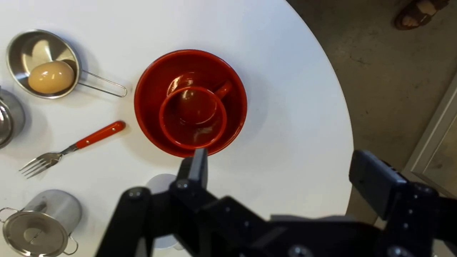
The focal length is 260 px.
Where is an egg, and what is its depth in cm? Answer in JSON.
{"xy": [51, 77], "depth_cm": 37.2}
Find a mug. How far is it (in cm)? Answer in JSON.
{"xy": [194, 110], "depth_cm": 43.2}
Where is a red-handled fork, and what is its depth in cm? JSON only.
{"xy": [100, 135], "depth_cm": 42.9}
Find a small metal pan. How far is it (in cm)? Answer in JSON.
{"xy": [25, 53], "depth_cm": 38.5}
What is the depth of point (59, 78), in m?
0.38
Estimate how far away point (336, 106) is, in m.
0.45
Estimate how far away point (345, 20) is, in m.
1.09
